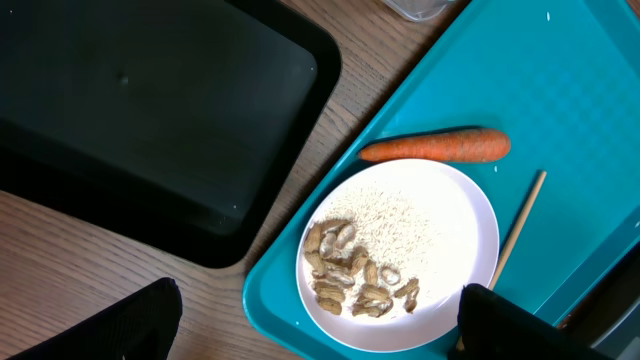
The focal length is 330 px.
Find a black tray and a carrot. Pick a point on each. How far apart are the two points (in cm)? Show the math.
Black tray: pixel (163, 98), depth ≈ 23.9 cm
Carrot: pixel (476, 145), depth ≈ 27.0 cm
Offset across the image ≈ 24.8 cm
Depth offset = 27.0 − 23.9 = 3.1 cm
Straight-line distance = √(offset across the image² + depth offset²) = √(24.8² + 3.1²) = 25.0 cm
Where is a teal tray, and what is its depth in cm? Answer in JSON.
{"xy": [527, 73], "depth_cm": 27.9}
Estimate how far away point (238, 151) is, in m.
0.257
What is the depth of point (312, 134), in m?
0.267
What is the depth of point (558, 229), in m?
0.327
